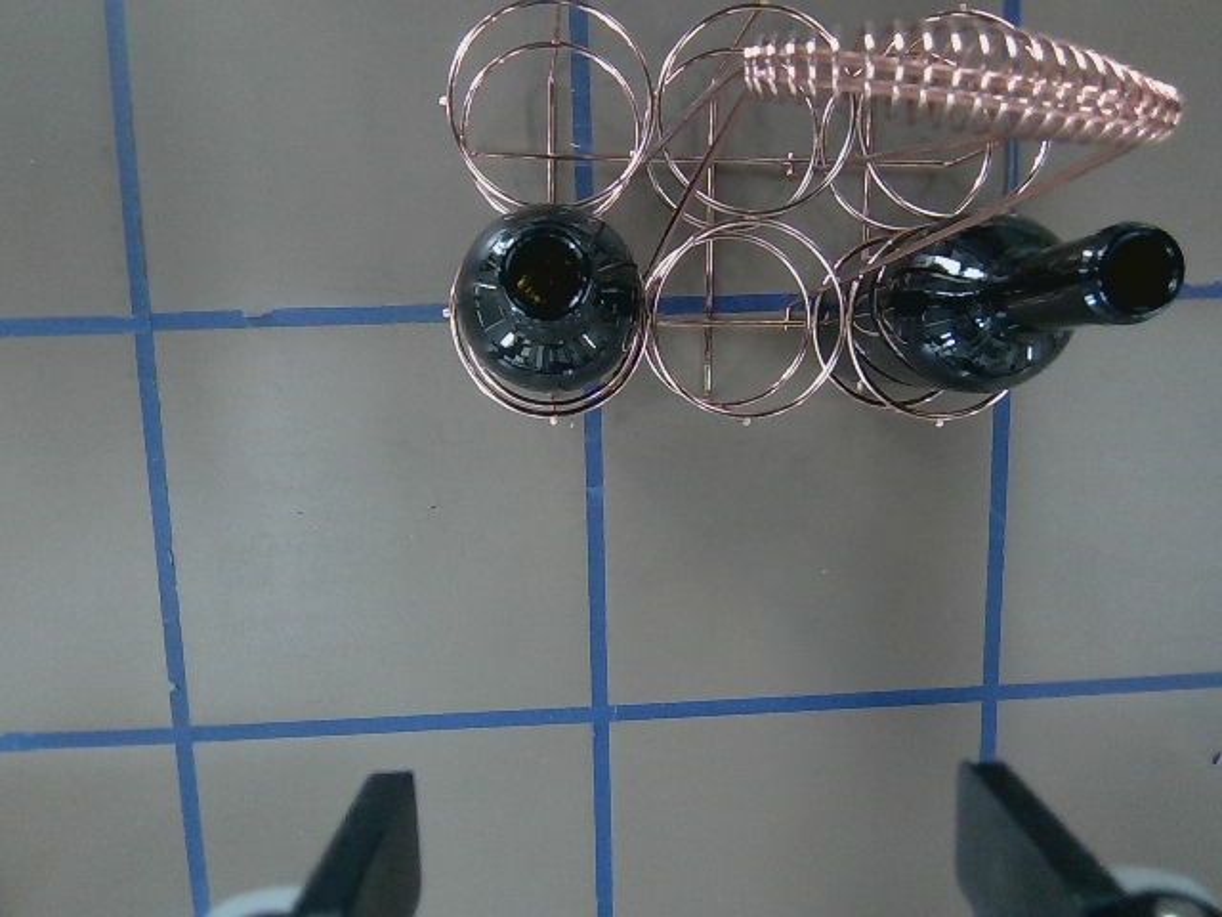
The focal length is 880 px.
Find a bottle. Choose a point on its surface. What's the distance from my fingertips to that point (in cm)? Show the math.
Where the fingertips would meet: at (682, 784), depth ≈ 16.0 cm
Bottle: at (548, 297), depth ≈ 24.1 cm
Ahead = object depth - fingertip depth = 24.1 - 16.0 = 8.1 cm
Right of the fingertips ≈ -3.1 cm
Down from the fingertips ≈ -10.3 cm
Straight-line distance = sqrt(ahead^2 + right^2 + down^2) = sqrt(8.1^2 + (-3.1)^2 + (-10.3)^2) = 13.5 cm
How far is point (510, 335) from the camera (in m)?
0.320
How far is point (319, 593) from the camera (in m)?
0.509
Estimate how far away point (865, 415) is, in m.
0.512
